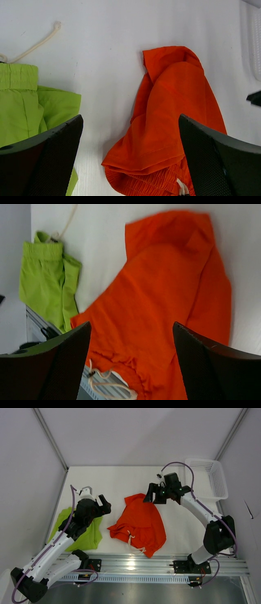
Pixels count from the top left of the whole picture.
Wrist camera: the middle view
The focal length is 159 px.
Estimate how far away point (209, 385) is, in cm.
8.0
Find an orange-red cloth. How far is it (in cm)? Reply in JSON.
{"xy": [163, 306], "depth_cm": 28.6}
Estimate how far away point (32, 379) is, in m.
0.063
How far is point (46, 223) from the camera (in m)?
0.508
